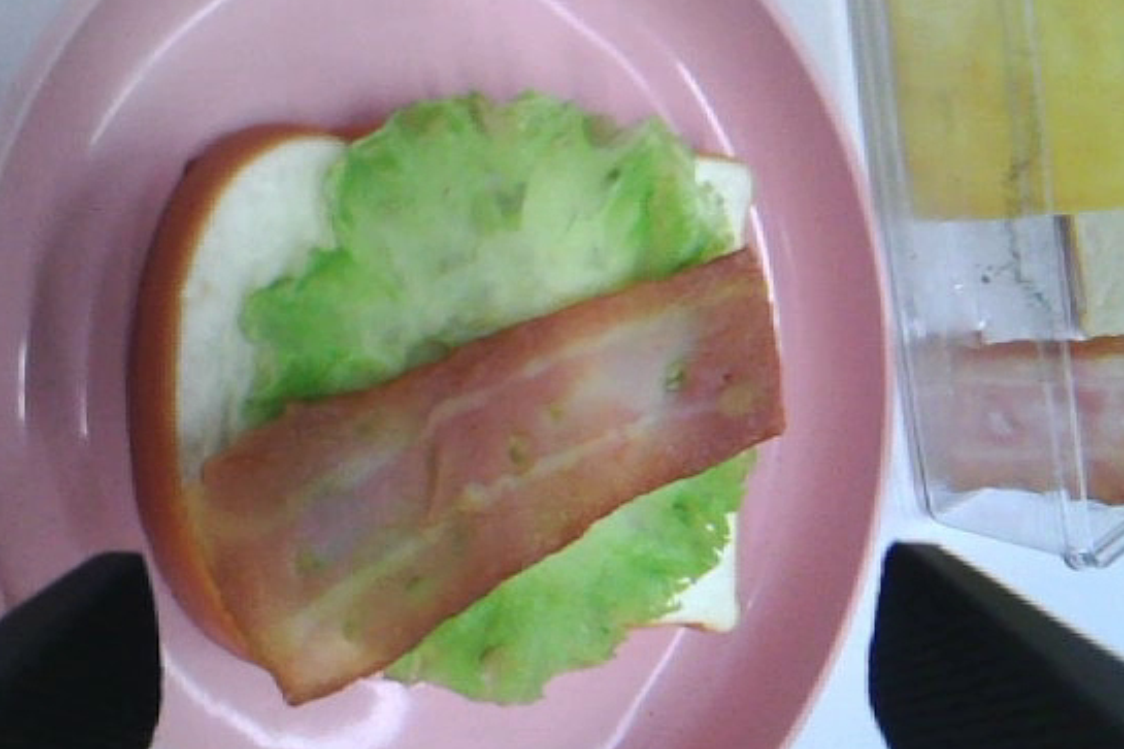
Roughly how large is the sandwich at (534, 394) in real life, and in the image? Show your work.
Real size ≈ 12.9 cm
Opposite edges: (130, 429), (778, 374)
Size in the image = √((778 - 130)² + (429 - 374)²) = 650 px
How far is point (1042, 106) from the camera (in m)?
0.26
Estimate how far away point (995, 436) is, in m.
0.29
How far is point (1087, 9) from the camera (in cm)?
24.2
